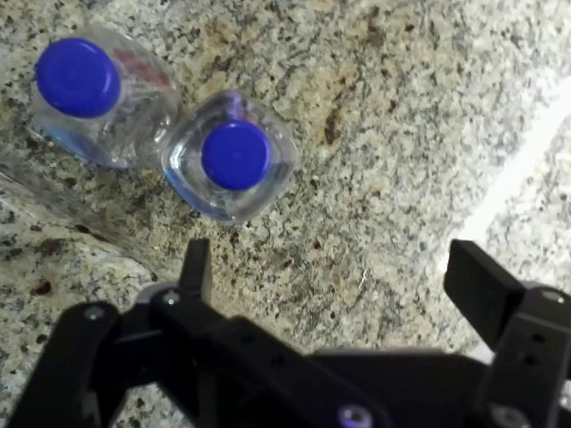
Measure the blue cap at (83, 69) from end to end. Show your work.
Actual size ≈ 2.9 cm
Opposite edges: (57, 109), (99, 47)
Apparent size = sqrt((99 - 57)^2 + (109 - 47)^2) = 75 px
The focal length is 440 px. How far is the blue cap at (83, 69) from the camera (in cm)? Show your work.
Distance from the camera = focal length * actual size / apparent size = 440 * 2.9 / 75 = 17.0 cm
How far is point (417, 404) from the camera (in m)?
0.082
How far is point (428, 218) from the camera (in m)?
0.380
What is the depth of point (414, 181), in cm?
37.5
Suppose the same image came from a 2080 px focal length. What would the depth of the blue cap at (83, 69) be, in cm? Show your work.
Distance from the camera = focal length * actual size / apparent size = 2080 * 2.9 / 75 = 80.4 cm
